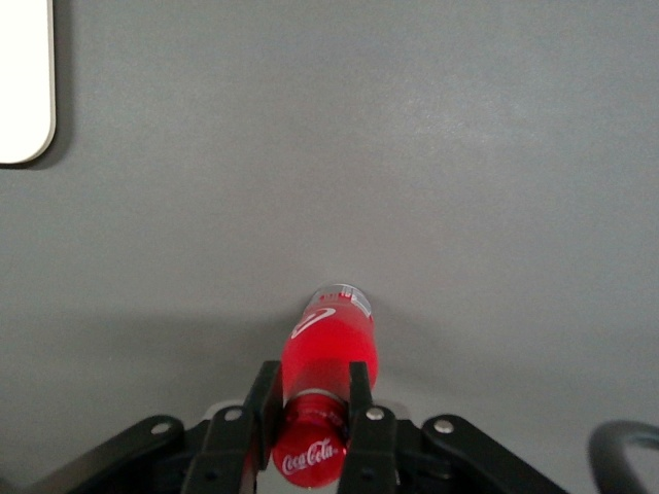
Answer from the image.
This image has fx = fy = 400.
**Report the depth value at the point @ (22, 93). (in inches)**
12.0

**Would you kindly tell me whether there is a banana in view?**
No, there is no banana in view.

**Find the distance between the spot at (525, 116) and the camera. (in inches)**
12.0

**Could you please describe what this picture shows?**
A red Coca-Cola bottle is between the black jaws of a gripper over a plain grey surface, with the rounded corner of a white object at the upper left and a dark curved object at the lower right.

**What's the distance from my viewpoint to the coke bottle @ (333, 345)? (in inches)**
6.9

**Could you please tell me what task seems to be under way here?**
The gripper seems to be picking up or placing a bottle.

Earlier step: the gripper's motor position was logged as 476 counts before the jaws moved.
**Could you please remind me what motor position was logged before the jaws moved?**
476 counts

